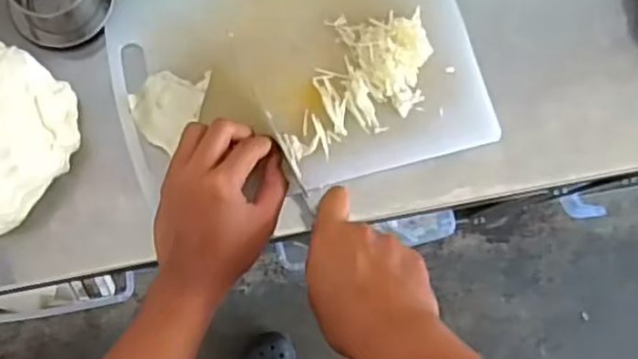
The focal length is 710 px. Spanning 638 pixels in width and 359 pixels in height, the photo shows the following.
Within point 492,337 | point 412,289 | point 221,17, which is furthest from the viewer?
point 492,337

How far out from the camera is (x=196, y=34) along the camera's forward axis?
596mm

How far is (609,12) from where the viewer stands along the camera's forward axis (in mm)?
669

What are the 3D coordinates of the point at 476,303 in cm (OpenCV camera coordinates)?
(28.9, 23.2, 139.9)

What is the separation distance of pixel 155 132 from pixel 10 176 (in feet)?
0.415

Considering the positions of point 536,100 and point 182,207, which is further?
point 536,100

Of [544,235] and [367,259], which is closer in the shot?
[367,259]

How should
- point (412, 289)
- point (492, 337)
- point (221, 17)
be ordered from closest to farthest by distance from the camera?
point (412, 289)
point (221, 17)
point (492, 337)

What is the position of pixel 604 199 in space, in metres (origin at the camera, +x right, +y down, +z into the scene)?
(0.530, 0.034, 1.423)

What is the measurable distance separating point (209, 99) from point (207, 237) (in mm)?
130

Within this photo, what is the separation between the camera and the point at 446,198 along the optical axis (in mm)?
607

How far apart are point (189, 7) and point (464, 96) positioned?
247 millimetres

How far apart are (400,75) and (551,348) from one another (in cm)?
95.2

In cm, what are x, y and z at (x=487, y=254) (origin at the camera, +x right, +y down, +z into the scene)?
(31.2, 14.0, 140.6)

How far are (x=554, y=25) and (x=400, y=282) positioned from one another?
0.963 feet

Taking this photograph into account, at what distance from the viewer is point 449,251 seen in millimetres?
1406

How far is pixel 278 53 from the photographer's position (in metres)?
0.602

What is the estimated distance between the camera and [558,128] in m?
0.637

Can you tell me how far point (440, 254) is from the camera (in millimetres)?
1398

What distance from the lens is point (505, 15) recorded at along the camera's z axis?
644 mm

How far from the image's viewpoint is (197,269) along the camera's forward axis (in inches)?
20.28

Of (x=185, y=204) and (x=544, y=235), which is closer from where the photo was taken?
(x=185, y=204)

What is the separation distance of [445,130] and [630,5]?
0.217 m
